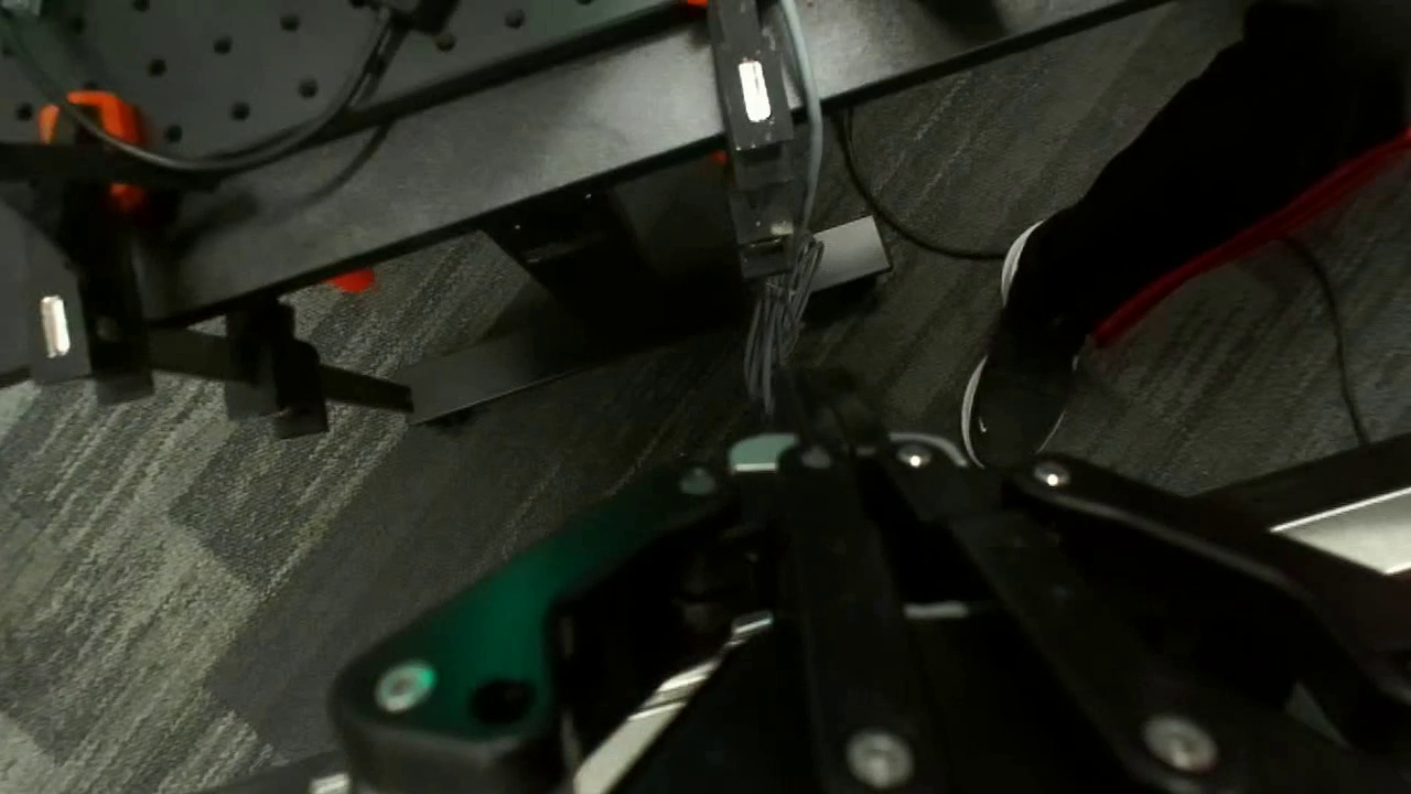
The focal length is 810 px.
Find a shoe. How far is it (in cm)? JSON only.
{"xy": [1021, 378], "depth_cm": 98.1}
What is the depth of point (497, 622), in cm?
8.6
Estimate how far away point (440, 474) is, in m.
1.027
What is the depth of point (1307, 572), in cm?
10.3
